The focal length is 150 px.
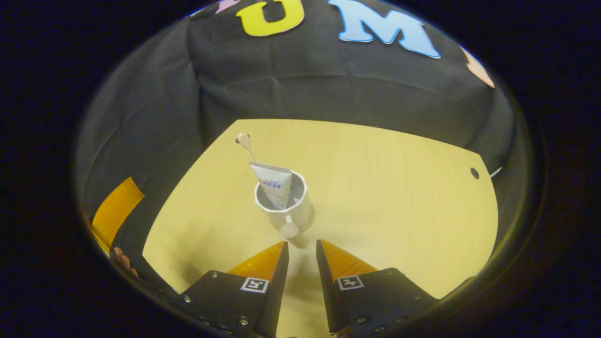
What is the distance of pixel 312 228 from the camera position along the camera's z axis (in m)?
0.29

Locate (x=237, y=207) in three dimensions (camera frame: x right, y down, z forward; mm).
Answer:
(-157, 97, 339)

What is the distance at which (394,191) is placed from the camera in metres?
0.32

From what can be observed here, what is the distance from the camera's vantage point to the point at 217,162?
460 millimetres

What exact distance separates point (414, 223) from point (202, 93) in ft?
3.77

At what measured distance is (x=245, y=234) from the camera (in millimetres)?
291

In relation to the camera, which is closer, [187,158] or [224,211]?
[224,211]

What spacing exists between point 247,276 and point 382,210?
0.31 meters

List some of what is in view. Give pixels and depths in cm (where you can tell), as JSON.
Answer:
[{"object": "toothbrush", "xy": [244, 142]}, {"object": "toothpaste tube", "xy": [273, 184]}, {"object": "wooden desktop", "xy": [385, 188], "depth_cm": 32.7}, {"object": "white cup", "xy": [283, 205]}]

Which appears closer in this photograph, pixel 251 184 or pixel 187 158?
pixel 251 184

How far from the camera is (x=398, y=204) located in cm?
29.2

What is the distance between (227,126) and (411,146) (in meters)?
0.92

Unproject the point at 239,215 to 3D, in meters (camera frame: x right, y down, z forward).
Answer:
(-0.147, 0.115, 0.324)

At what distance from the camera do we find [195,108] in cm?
59.9

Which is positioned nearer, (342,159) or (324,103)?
(342,159)

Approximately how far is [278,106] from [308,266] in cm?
69.0

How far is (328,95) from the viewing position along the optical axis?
0.51m

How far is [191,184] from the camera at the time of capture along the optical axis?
0.41 metres
